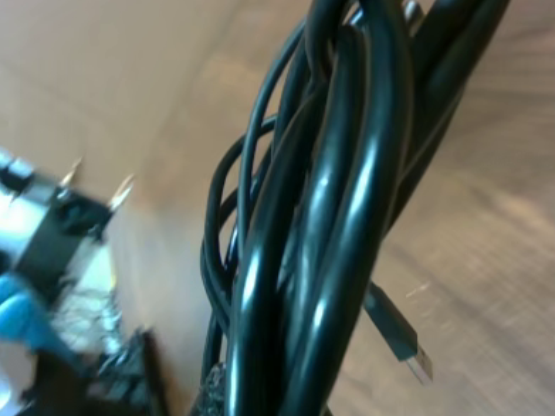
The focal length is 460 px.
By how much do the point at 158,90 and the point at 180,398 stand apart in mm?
606

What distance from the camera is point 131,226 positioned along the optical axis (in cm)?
83.0

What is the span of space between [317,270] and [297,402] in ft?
0.062

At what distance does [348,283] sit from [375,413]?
283mm

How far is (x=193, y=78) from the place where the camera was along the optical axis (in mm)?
909

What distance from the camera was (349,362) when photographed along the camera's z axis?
34.1 centimetres

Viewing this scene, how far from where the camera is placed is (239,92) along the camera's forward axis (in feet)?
2.351

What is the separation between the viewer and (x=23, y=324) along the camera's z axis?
1.630 meters

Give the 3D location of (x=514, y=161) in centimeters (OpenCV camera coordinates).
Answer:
(16.0, -3.1, 31.1)

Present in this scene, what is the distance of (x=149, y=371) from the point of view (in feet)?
1.742

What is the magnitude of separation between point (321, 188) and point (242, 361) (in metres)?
0.029

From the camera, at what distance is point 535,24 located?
34.6 centimetres

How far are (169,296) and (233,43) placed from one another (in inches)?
18.41

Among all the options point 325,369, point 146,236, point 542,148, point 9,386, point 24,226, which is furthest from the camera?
point 24,226

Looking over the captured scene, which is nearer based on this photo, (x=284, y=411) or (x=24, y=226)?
(x=284, y=411)

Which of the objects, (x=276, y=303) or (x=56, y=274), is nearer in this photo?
(x=276, y=303)

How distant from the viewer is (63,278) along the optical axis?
349.1 centimetres

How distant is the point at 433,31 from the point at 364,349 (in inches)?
11.56

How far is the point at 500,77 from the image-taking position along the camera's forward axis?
1.147 feet

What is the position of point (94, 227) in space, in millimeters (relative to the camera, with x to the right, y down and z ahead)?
(-1399, 154, 3507)

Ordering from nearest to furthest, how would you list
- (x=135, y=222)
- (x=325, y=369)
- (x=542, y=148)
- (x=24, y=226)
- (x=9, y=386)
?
(x=325, y=369), (x=542, y=148), (x=9, y=386), (x=135, y=222), (x=24, y=226)

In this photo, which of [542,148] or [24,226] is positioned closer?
[542,148]

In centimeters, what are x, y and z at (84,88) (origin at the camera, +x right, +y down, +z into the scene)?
(-35.3, -21.7, 84.5)
